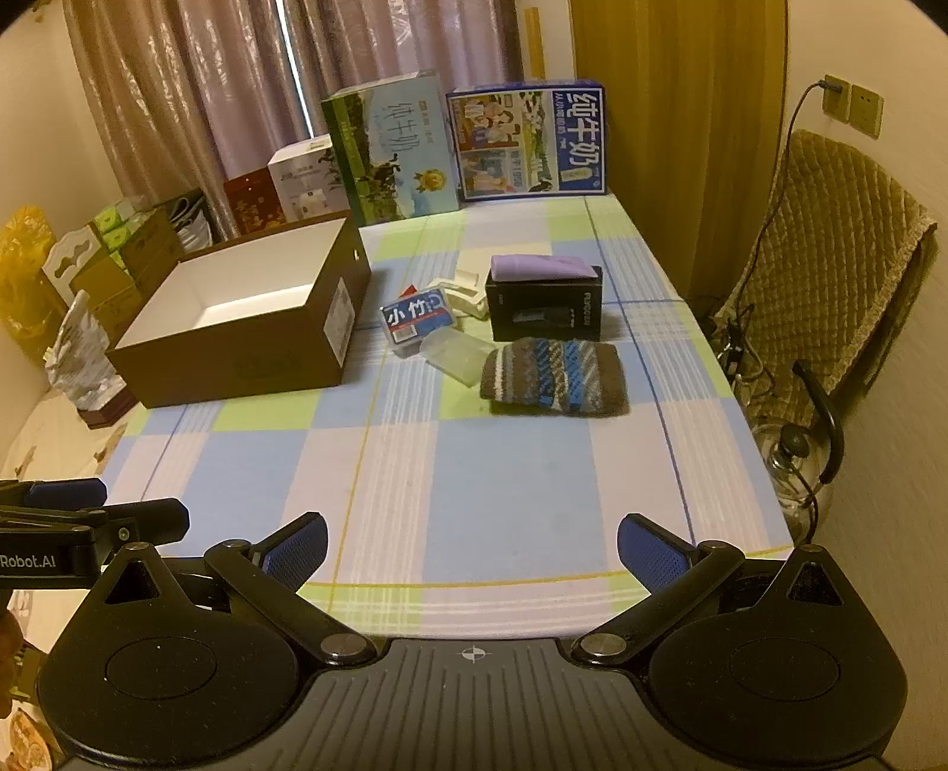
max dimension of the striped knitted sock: 14.3 centimeters
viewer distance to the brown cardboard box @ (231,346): 45.9 centimeters
